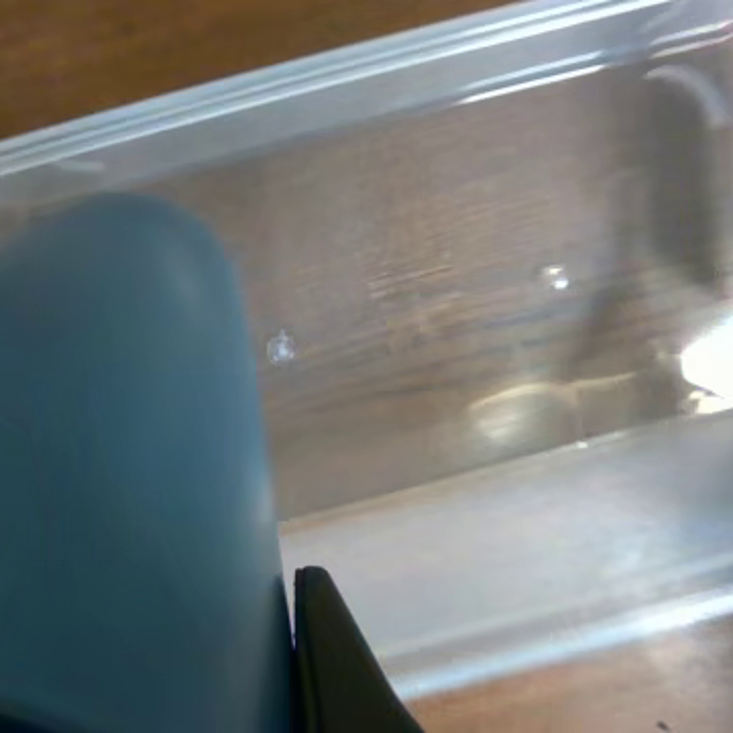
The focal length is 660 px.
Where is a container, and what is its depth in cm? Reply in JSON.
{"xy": [595, 459], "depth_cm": 29.7}
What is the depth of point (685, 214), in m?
0.28
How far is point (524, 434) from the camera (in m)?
0.30
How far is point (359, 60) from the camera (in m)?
0.16
